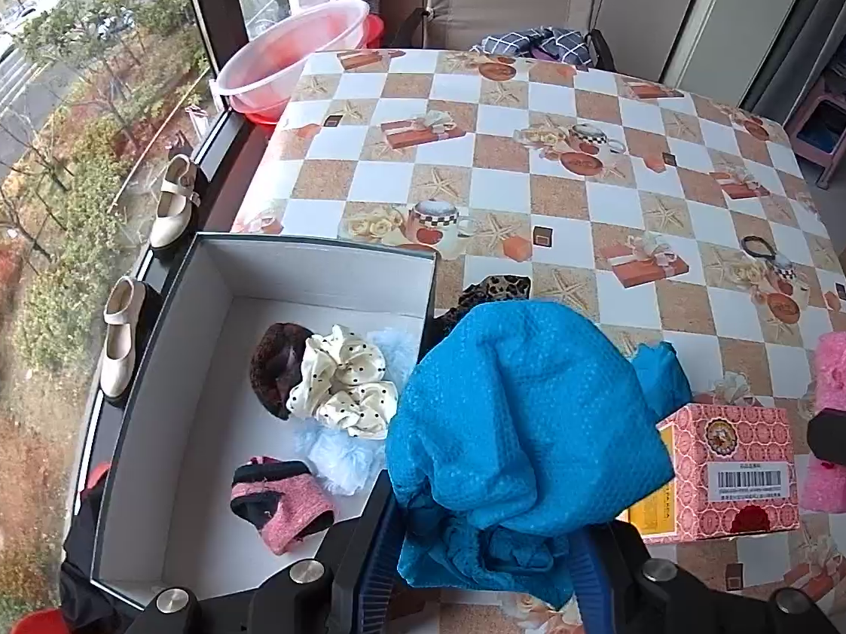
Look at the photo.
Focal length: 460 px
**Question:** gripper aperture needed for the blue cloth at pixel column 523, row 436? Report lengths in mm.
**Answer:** 48

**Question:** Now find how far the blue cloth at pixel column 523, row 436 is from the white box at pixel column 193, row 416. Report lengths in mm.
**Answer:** 360

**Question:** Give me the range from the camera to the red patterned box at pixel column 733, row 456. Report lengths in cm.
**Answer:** 22.5

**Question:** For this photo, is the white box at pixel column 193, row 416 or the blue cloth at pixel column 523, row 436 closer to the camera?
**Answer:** blue cloth

